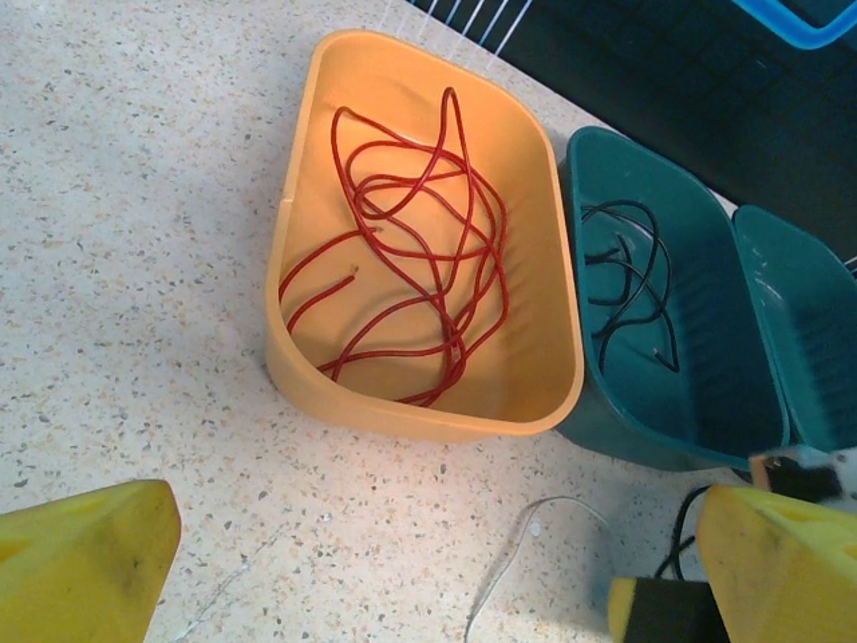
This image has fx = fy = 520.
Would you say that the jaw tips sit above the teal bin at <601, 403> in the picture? No.
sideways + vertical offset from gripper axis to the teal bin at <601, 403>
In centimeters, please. 8.6 cm to the right, 8.9 cm down.
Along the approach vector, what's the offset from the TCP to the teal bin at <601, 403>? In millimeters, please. 156 mm.
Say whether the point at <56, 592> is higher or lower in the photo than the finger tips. Lower.
